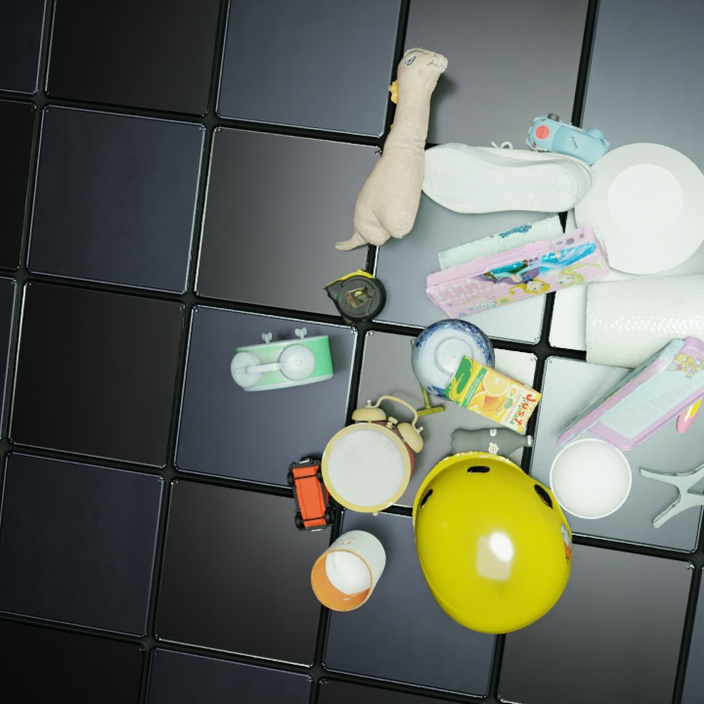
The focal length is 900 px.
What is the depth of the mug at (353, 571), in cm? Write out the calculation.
Edge pixels: (348, 531), (348, 611)
Real size ≈ 10.8 cm
Apparent size = 611 − 531 = 80 px
Distance from the camera = focal length × real size / apparent size = 900 × 10.8 / 80 = 121.5 cm
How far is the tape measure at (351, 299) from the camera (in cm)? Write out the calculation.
Edge pixels: (336, 308), (383, 285)
Real size ≈ 7.2 cm
Apparent size = √((383 − 336)² + (308 − 285)²) = 52 px
Distance from the camera = focal length × real size / apparent size = 900 × 7.2 / 52 = 124.6 cm
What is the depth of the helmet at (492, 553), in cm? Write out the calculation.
Edge pixels: (489, 452), (489, 634)
Real size ≈ 23.5 cm
Apparent size = 634 − 452 = 182 px
Distance from the camera = focal length × real size / apparent size = 900 × 23.5 / 182 = 116.2 cm
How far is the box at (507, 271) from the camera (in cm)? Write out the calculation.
Edge pixels: (430, 300), (604, 248)
Real size ≈ 23.5 cm
Apparent size = √((604 − 430)² + (300 − 248)²) = 182 px
Distance from the camera = focal length × real size / apparent size = 900 × 23.5 / 182 = 116.2 cm
